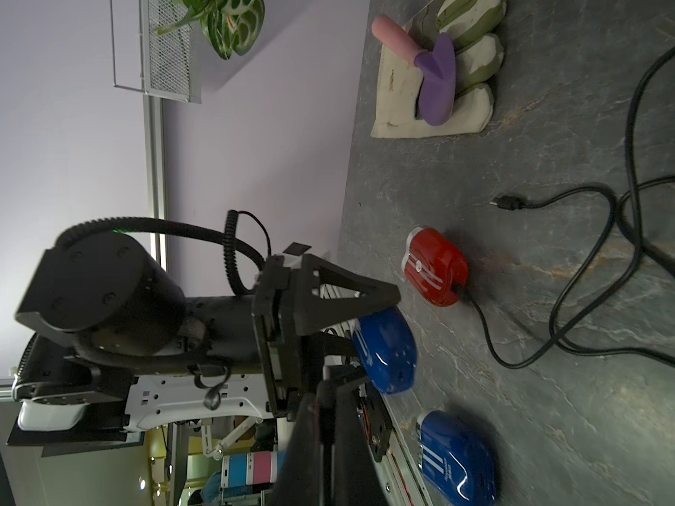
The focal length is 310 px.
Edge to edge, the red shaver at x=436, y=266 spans 62 mm.
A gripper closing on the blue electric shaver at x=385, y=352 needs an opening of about 38 mm.
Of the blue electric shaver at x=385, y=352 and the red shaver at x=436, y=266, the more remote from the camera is the red shaver.
